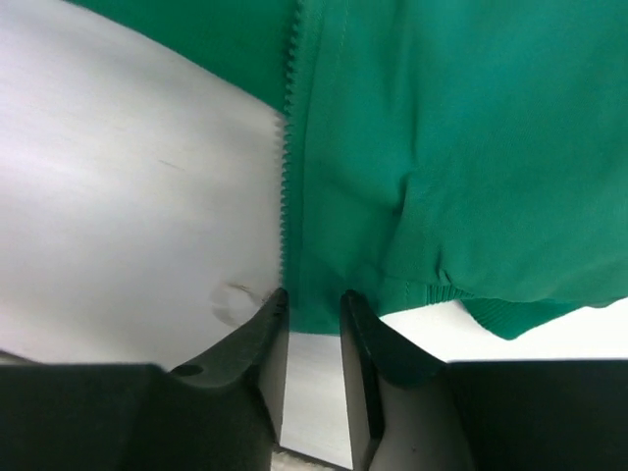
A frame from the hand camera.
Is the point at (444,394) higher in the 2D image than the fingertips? No.
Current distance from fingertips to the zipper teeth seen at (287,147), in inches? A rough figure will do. Something like 2 in.
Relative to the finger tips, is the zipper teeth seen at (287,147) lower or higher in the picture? The zipper teeth seen at (287,147) is higher in the picture.
